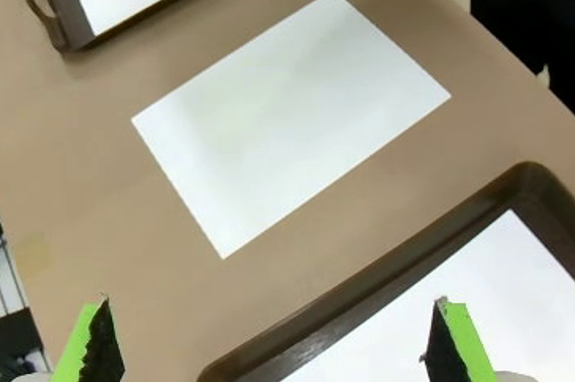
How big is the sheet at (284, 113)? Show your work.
Physical size ≈ 29.3 cm
Edges: (177, 189), (389, 40)
Size in pixels = √((389 − 177)² + (189 − 40)²) = 259 px
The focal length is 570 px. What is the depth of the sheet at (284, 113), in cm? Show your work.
Distance = focal length × physical size / size in pixels = 570 × 29.3 / 259 = 64.5 cm
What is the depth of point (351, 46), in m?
0.649
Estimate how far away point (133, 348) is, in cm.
52.0
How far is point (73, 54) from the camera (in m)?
0.718
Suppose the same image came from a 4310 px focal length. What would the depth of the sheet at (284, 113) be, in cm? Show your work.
Distance = focal length × physical size / size in pixels = 4310 × 29.3 / 259 = 487.6 cm
